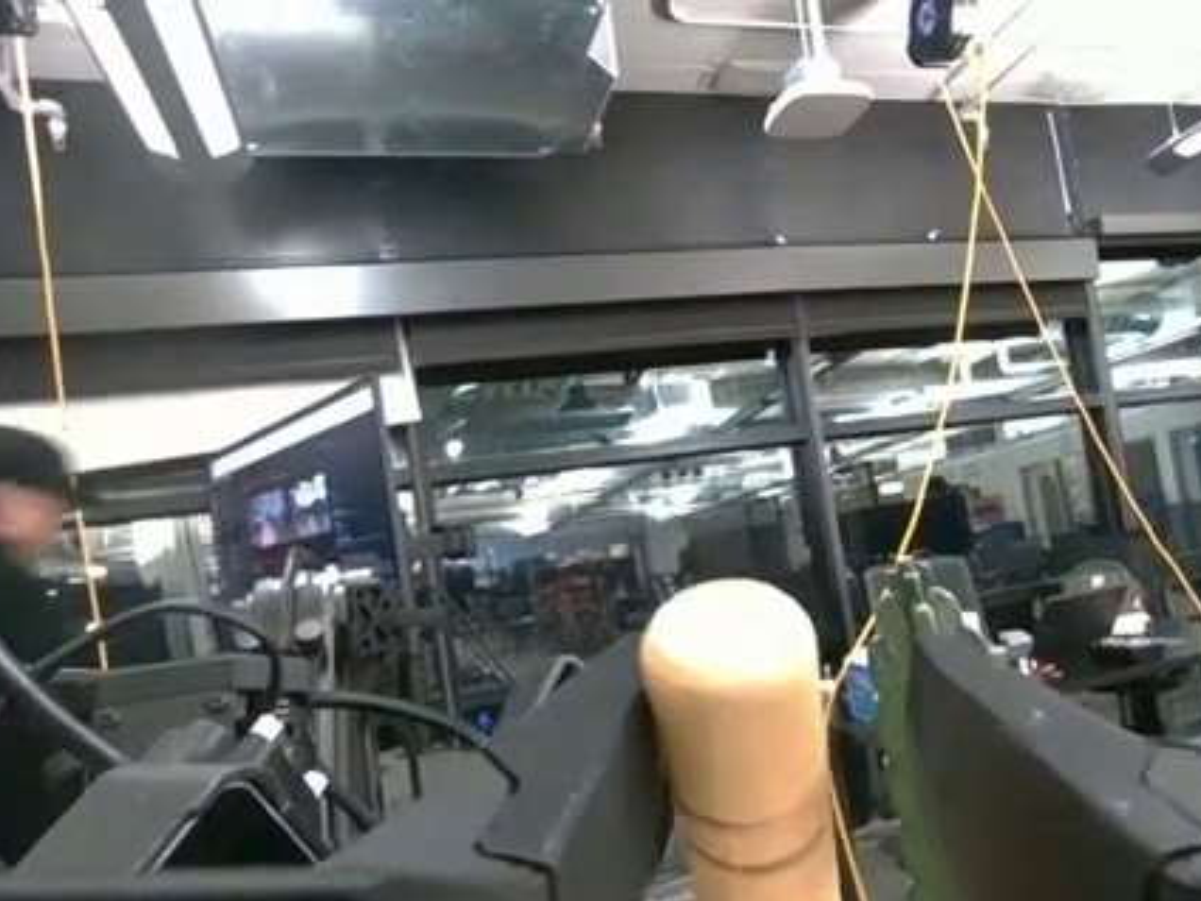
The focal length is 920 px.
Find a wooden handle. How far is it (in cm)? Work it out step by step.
Location: (732, 636)
Edge pixels: (677, 813), (831, 793)
Size in the image = √((831 − 677)² + (813 − 793)²) = 155 px
Physical size ≈ 1.7 cm
Depth = focal length × physical size ÷ size in the image = 920 × 1.7 ÷ 155 = 10.1 cm
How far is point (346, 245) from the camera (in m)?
3.176
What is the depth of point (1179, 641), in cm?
262.9
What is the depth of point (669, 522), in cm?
375.7
